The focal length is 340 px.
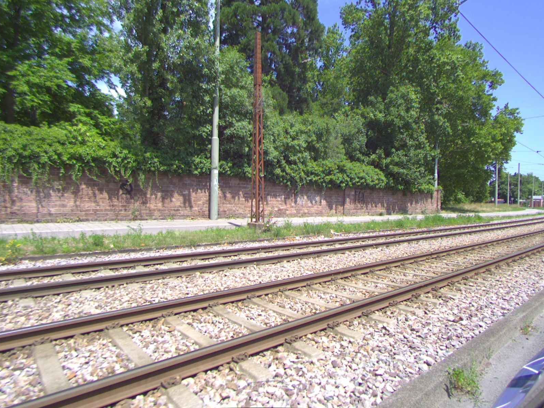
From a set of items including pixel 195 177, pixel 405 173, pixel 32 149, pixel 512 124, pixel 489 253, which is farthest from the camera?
pixel 512 124

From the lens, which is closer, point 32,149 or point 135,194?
point 32,149

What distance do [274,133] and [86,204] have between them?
994cm

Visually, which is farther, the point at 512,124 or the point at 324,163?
the point at 512,124

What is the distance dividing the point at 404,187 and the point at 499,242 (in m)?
14.9

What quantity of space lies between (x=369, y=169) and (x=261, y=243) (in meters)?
16.1

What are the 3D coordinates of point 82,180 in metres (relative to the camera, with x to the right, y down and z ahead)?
(-7.35, -0.87, 12.85)

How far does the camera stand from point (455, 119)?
114 ft

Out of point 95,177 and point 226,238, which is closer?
point 226,238

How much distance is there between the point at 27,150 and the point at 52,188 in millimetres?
1518

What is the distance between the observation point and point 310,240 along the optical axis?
37.2ft

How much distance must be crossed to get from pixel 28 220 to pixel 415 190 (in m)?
27.3

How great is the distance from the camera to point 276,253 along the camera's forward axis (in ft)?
29.7

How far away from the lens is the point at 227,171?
16.8 metres

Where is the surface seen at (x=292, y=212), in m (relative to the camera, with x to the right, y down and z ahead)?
(1.21, 0.49, 20.23)

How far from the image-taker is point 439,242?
445 inches

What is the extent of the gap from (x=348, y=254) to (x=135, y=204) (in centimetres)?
956

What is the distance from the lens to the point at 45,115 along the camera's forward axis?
993 inches

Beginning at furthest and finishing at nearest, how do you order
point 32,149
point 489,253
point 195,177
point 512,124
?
point 512,124
point 195,177
point 32,149
point 489,253

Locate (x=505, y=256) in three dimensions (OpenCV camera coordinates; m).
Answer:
(6.19, 1.33, 9.16)

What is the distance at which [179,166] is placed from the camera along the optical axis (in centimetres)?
1508

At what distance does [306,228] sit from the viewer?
41.8 feet

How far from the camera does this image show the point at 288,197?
20031mm
